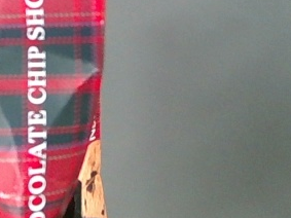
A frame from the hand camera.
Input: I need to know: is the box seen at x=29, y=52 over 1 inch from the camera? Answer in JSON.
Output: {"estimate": true}
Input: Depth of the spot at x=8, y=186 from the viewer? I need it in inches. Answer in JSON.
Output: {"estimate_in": 3.4}
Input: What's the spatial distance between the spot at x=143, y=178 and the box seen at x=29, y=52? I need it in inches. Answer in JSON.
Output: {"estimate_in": 17.4}
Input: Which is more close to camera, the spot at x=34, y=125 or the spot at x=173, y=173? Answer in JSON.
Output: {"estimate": "spot at x=34, y=125"}
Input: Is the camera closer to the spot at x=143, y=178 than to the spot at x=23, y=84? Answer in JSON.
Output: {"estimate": false}
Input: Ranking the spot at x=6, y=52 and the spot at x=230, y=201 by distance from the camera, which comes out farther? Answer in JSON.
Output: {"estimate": "spot at x=230, y=201"}
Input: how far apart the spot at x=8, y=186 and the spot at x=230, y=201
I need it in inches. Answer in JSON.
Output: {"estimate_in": 18.5}
